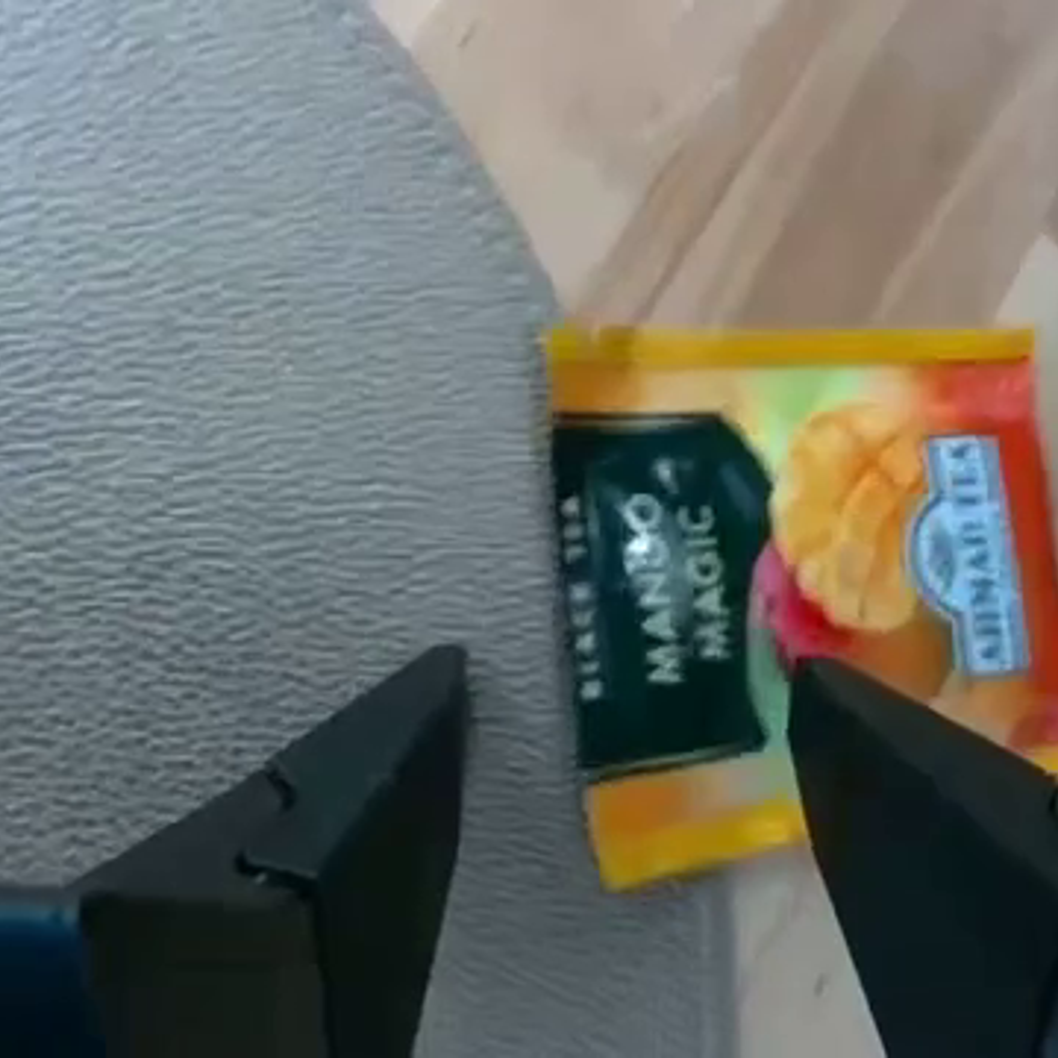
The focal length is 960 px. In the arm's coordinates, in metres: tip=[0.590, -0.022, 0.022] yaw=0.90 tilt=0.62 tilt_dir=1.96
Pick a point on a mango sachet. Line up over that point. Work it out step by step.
Mango sachet: pixel (818, 589)
Where the gripper would land: (628, 702)
Offset right in the picture: about 0.026 m
Offset up in the picture: about 0.014 m
Picture right, in the arm's axes = (cos(yaw), sin(yaw)) = (cos(0.90), sin(0.90)) = (0.622, 0.783)
Picture up, in the arm's axes = (-sin(yaw), cos(yaw)) = (-0.783, 0.622)
Move = offset right * picture right + offset up * picture up = 0.026 * (0.622, 0.783) + 0.014 * (-0.783, 0.622) = (0.005, 0.029) m
New position = tip + move = (0.590, -0.022) + (0.005, 0.029) = (0.595, 0.007) m
Length of the move = sqrt(0.005^2 + 0.029^2) = 0.029 m
Lined up before the move (within 0.02 m)? 0.029 >= 0.02, so no
